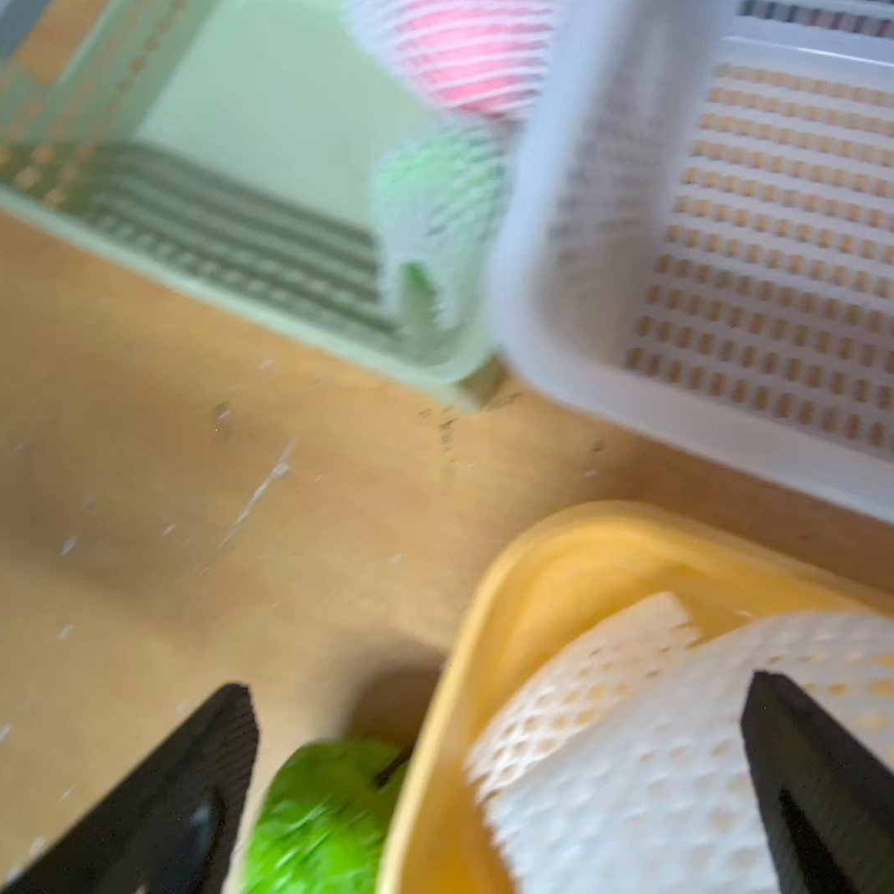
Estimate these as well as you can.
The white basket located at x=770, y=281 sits 23.1cm from the gripper's fingertips.
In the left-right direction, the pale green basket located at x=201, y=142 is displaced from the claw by 17.5cm to the left.
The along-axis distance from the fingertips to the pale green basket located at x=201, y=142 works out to 29.3cm.
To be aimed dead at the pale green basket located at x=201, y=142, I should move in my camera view up.
